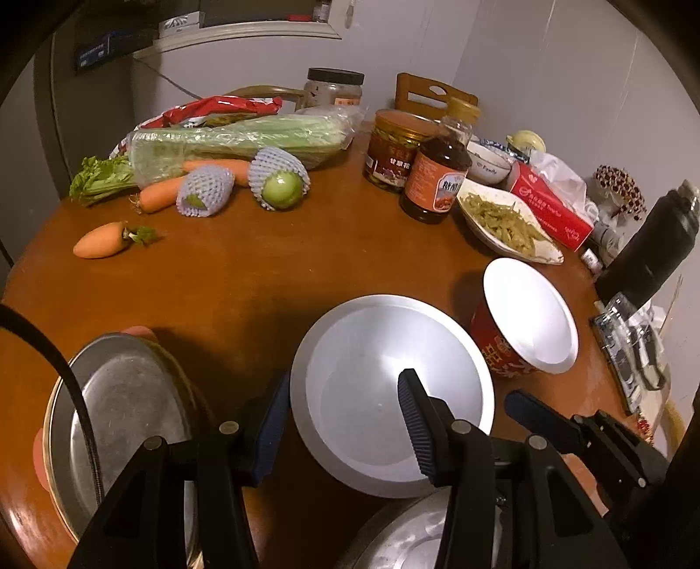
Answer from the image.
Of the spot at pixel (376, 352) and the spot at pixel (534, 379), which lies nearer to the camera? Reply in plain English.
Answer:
The nearer one is the spot at pixel (376, 352).
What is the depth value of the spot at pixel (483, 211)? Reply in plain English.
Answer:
I'd estimate 31.8 cm.
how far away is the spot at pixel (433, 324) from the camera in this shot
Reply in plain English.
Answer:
15.5 cm or so.
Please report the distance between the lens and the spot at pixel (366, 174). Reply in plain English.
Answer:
Looks like 33.8 cm.
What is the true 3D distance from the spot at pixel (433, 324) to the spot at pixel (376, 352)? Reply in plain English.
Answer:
Roughly 3.9 cm in a straight line.
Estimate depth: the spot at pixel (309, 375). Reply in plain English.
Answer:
It's roughly 12.6 cm from the lens.
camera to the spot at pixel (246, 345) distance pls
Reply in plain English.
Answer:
Looks like 17.9 cm.
